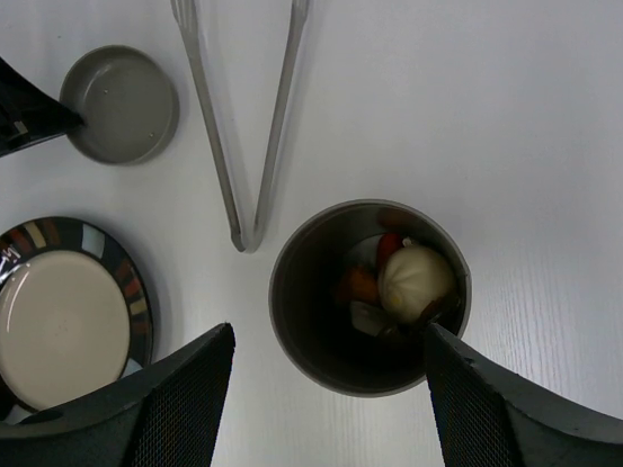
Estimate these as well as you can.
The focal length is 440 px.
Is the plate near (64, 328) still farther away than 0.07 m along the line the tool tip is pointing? Yes
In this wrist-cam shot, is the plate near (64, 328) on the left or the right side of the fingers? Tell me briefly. The lateral correction needed for the plate near (64, 328) is to the left.
